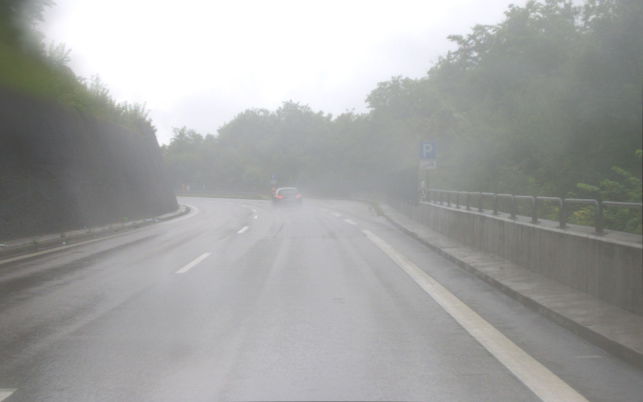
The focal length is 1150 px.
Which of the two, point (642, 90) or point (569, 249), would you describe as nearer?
point (569, 249)

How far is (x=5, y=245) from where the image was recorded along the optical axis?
84.0ft

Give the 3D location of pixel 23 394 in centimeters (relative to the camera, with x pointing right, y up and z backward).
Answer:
(-218, -144, -844)

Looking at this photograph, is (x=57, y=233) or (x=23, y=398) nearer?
(x=23, y=398)

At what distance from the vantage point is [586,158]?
34.5 m

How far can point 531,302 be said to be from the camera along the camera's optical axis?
562 inches

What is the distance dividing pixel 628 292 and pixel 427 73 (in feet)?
87.4

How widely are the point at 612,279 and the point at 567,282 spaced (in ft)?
7.27

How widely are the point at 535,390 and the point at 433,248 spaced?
29.8 m

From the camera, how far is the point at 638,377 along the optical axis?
8.97m

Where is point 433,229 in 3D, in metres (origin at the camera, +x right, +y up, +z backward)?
(3.82, -1.10, -38.57)

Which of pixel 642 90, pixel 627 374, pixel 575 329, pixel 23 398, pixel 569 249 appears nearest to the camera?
pixel 23 398

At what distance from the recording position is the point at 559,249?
52.6ft

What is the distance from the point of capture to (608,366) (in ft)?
31.2

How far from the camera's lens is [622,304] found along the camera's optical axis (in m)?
12.7

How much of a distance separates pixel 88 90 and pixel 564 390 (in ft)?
135

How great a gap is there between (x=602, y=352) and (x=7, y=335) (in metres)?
5.94

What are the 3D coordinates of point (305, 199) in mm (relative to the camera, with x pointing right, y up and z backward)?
(-862, -157, -70995)

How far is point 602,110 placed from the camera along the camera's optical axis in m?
28.5

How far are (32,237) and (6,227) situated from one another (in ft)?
8.52

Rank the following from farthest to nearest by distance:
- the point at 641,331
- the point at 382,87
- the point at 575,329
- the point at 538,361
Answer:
the point at 382,87, the point at 575,329, the point at 641,331, the point at 538,361

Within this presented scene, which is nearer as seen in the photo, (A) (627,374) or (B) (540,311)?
(A) (627,374)

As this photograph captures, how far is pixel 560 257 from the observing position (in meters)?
15.8
